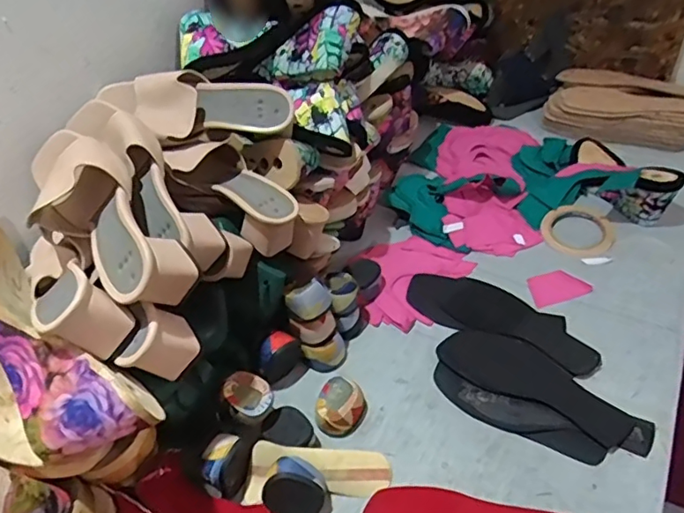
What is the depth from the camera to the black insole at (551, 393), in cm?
64.5
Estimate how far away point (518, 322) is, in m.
0.720
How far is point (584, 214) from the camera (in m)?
0.826
